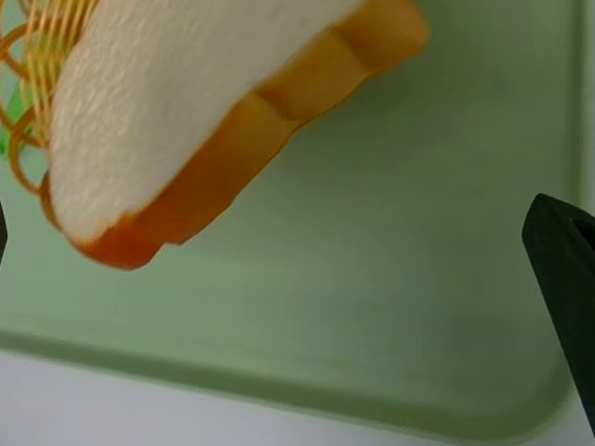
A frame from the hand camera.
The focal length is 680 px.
As far as I can tell, pixel (x=61, y=390) is 33.9 cm from the camera.
The distance between the camera and pixel (x=149, y=6) comes out to 20.9 cm.
Looking through the camera, pixel (x=76, y=44) is about 25.3 cm away.
The distance of pixel (x=61, y=390) from pixel (x=360, y=254) is about 18.6 cm.
The range from the camera to pixel (x=506, y=372) is 23.4 cm.
Relative to the camera, pixel (x=360, y=254) sits at a depth of 25.1 cm.
